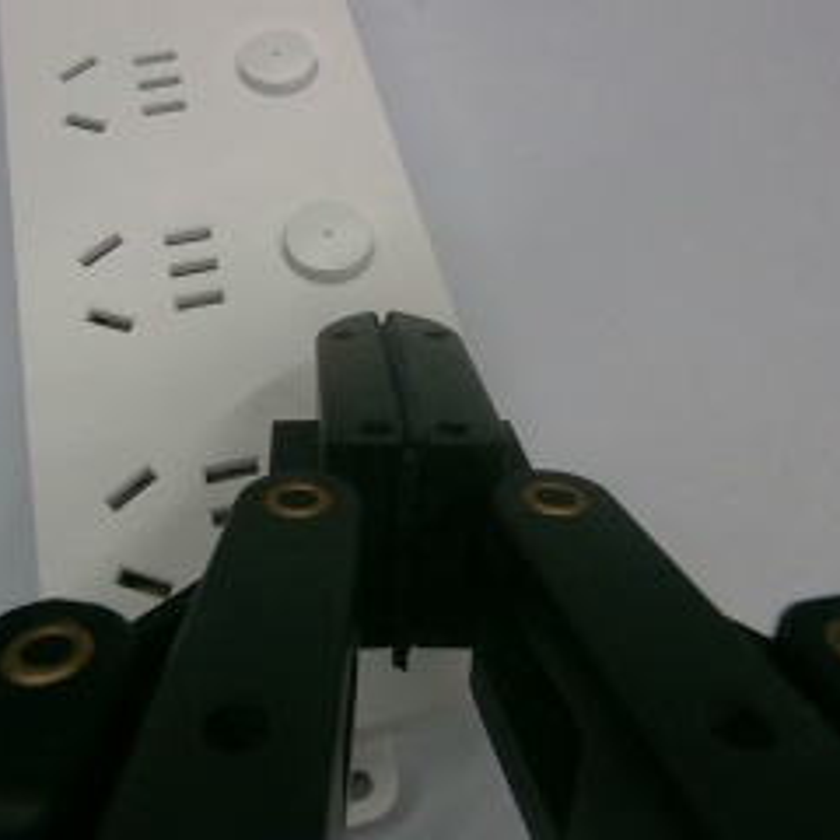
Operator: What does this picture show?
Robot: A black robot gripper is positioned over a white power strip lying on a plain, pale surface.
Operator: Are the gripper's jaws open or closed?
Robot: The gripper's jaws are closed, or very nearly so.
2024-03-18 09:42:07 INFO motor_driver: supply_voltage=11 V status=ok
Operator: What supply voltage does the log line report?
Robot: The log line reports a supply voltage of 11 V.
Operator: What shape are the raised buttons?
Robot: Round, like short discs
